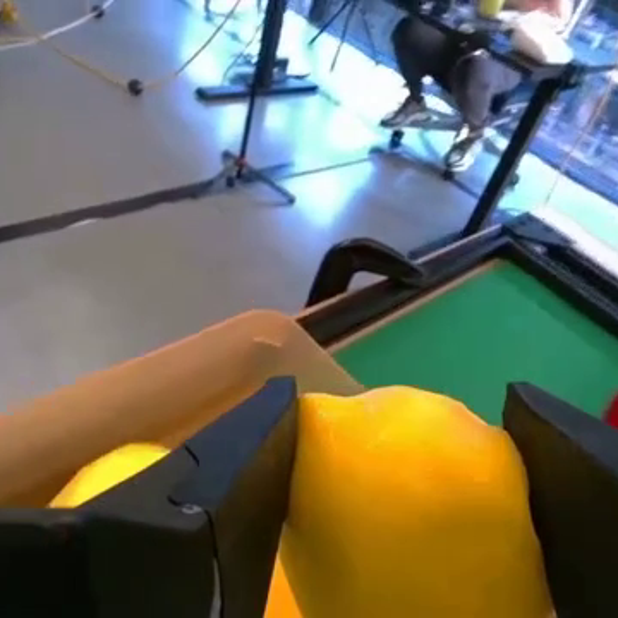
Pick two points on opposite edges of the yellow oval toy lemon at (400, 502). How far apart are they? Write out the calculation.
Physical size ~ 3.7 cm
Opposite edges: (290, 502), (527, 502)
Apparent size = 527 - 290 = 237 px
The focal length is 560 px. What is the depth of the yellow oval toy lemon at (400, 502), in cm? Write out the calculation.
Depth = focal length * physical size / apparent size = 560 * 3.7 / 237 = 8.7 cm
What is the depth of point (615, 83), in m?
2.651
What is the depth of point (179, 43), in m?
2.847
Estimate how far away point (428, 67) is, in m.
2.219
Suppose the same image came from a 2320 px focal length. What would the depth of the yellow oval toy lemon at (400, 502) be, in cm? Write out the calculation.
Depth = focal length * physical size / apparent size = 2320 * 3.7 / 237 = 36.2 cm
